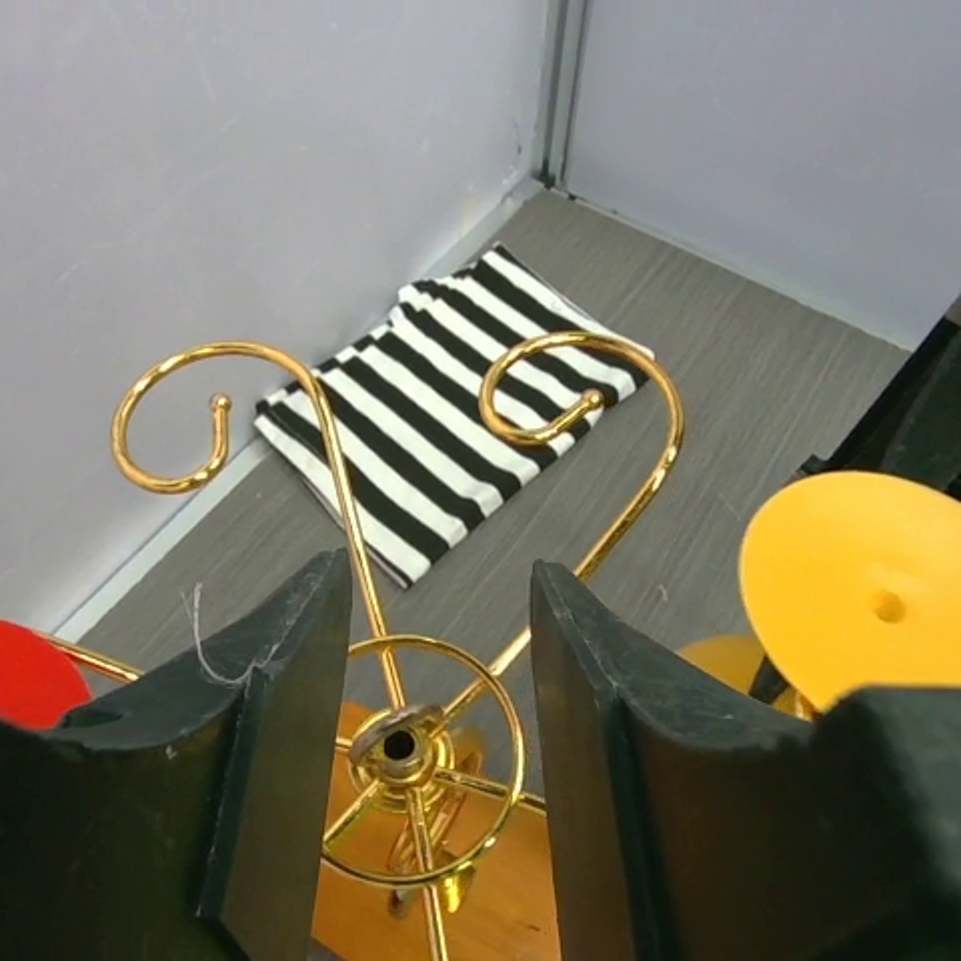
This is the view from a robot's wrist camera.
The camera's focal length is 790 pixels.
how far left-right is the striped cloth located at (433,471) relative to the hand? 1.1 centimeters left
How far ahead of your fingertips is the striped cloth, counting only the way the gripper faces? Approx. 30.3 centimeters
